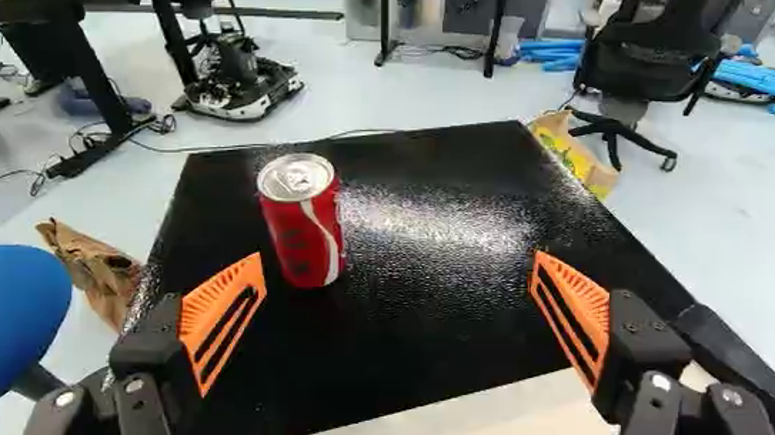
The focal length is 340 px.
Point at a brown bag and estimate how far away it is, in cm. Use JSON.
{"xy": [106, 273], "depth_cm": 90.4}
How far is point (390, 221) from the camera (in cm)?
35.3
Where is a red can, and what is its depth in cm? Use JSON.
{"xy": [300, 183], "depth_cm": 25.2}
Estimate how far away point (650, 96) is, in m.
1.588
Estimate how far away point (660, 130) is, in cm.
208.9
